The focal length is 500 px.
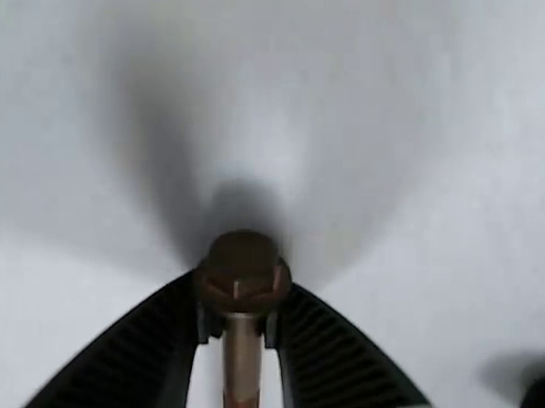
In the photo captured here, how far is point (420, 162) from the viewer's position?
0.318 ft

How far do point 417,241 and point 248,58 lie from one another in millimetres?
52

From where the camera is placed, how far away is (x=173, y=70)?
0.09m

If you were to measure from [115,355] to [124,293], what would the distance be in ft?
0.11

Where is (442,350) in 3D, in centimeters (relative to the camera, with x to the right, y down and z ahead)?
(4.1, 3.5, 12.3)

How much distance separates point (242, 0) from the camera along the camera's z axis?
85mm

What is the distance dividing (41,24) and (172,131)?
31 millimetres

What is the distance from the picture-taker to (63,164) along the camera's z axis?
10.8 cm

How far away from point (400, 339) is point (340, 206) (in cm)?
4.1

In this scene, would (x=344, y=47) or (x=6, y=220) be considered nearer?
(x=344, y=47)

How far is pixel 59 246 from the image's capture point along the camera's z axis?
4.81 inches

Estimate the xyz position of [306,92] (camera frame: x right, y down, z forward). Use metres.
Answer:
(0.006, -0.021, 0.092)

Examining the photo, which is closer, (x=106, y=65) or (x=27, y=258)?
(x=106, y=65)

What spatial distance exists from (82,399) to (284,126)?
0.06m

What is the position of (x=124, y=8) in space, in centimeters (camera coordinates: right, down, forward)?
(-2.6, -3.5, 8.8)

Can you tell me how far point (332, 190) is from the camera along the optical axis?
0.10m

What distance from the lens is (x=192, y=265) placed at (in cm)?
12.0

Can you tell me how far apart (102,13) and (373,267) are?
0.248 ft

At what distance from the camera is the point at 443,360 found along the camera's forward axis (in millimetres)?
125

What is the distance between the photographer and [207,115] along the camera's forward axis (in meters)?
0.10
